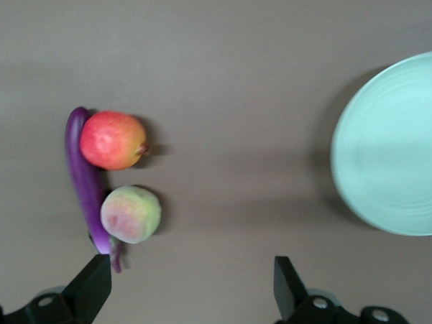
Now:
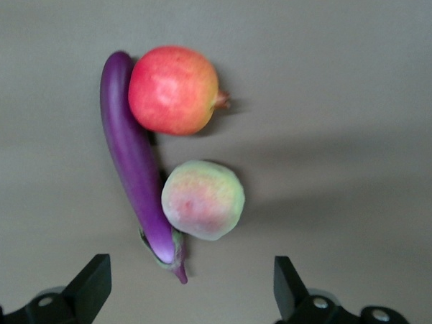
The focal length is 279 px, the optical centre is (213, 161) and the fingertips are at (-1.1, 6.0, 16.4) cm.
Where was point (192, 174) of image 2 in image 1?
[120, 197]
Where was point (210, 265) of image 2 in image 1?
[140, 261]
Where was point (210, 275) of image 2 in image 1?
[140, 267]
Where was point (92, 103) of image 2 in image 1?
[62, 136]
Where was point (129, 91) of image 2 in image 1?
[80, 138]
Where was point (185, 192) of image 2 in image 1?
[113, 209]
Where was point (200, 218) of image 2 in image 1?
[121, 227]
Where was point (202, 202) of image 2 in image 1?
[123, 217]
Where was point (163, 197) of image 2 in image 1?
[101, 211]
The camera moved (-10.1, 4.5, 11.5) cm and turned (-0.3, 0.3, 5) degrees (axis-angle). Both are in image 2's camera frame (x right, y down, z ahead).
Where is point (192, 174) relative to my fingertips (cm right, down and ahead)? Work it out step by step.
In image 1: (120, 197)
Lens distortion: small
With the camera's turn undone = (120, 197) rotated by (0.3, -0.3, -5) degrees = (122, 204)
Shift in x = 122 - 192 = -70 px
Pixels from centre = 122 - 213 = -91 px
Depth = (focal length * move right - pixels from centre * move ahead) / shift = (279 * (-10.1) - (-91) * 11.5) / (-70) = (-2817.9 - (-1046.5)) / (-70) = -1771.4 / (-70) = 25.3 cm
Right of the camera = (x - centre x) * depth / focal length = (192 - 213) * 25.3 / 279 = -1.9 cm
Down from the camera = (y - centre y) * depth / focal length = (174 - 161) * 25.3 / 279 = 1.2 cm
From the fingertips = (right, down, depth) - fingertips = (-1.9, 1.2, 25.3) - (-1.1, 6.0, 16.4) = (-0.8, -4.8, 8.9) cm
Between the fingers? no
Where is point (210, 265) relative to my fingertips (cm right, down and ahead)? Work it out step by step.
In image 1: (140, 261)
Lens distortion: small
With the camera's turn undone = (140, 261) rotated by (0.3, -0.3, -5) degrees = (148, 266)
Shift in x = 148 - 210 = -62 px
Pixels from centre = 148 - 213 = -65 px
Depth = (focal length * move right - pixels from centre * move ahead) / shift = (279 * (-10.1) - (-65) * 11.5) / (-62) = (-2817.9 - (-747.5)) / (-62) = -2070.4 / (-62) = 33.4 cm
Right of the camera = (x - centre x) * depth / focal length = (210 - 213) * 33.4 / 279 = -0.4 cm
Down from the camera = (y - centre y) * depth / focal length = (265 - 161) * 33.4 / 279 = 12.5 cm
From the fingertips = (right, down, depth) - fingertips = (-0.4, 12.5, 33.4) - (-1.1, 6.0, 16.4) = (0.7, 6.5, 17.0) cm
Between the fingers? no
